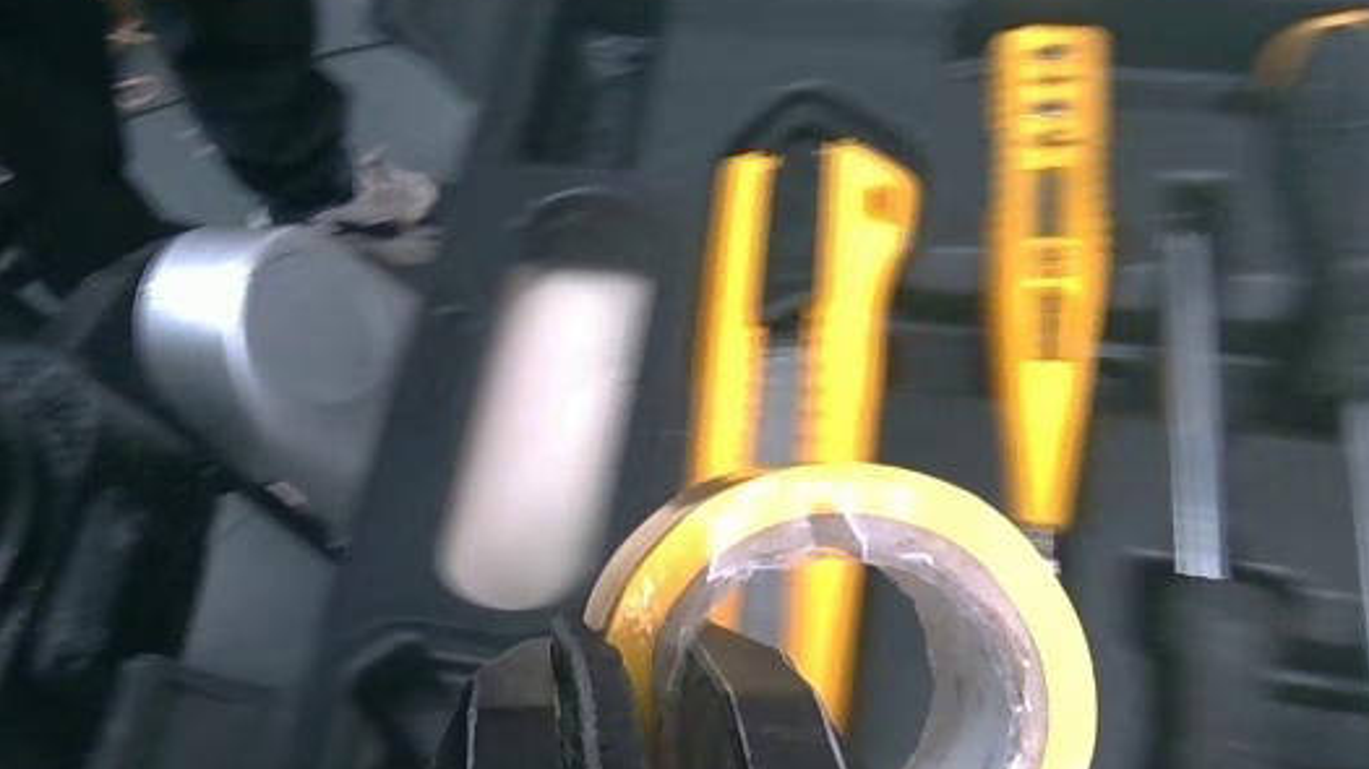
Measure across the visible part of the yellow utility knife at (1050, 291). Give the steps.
Actual span ~ 1.9 cm
Edges: (992, 291), (1106, 291)
Span in pixels = 1106 - 992 = 114 px
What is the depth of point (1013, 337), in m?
0.173
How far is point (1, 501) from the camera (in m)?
0.247
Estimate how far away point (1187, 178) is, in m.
0.183
